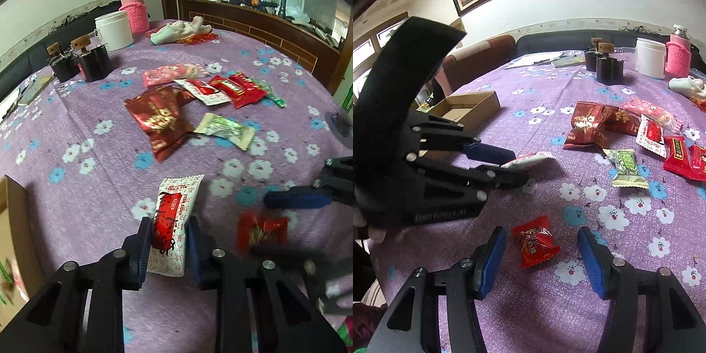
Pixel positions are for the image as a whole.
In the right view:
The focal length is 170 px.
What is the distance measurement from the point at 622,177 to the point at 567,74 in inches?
13.02

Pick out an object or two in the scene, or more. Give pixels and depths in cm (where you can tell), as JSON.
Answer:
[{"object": "small red candy packet", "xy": [537, 242], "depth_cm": 10.8}, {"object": "pink cup", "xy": [677, 58]}, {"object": "green packet", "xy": [626, 165], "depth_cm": 12.3}, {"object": "pink packet", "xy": [650, 111], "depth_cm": 17.3}, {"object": "white jar", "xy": [650, 57]}]

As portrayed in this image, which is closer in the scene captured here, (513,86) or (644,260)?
(644,260)

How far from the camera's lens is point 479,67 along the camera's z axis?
129.0cm

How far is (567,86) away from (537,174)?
0.225 m

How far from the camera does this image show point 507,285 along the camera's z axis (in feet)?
0.346

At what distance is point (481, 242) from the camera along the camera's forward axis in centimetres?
13.4

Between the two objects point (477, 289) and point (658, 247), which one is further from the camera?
point (658, 247)

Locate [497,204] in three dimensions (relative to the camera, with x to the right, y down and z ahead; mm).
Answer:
(-31, 27, 156)

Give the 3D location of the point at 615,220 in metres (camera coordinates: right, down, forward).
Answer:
(0.069, 0.035, 0.117)

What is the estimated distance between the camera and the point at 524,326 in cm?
8.1

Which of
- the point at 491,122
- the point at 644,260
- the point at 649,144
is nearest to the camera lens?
the point at 644,260

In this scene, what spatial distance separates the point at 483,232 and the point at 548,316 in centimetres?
9.0

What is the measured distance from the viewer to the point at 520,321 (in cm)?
8.4

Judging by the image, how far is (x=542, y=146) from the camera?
195 mm

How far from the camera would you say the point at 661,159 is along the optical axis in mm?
140

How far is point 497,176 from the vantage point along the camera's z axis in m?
0.132

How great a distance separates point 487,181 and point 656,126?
201 mm
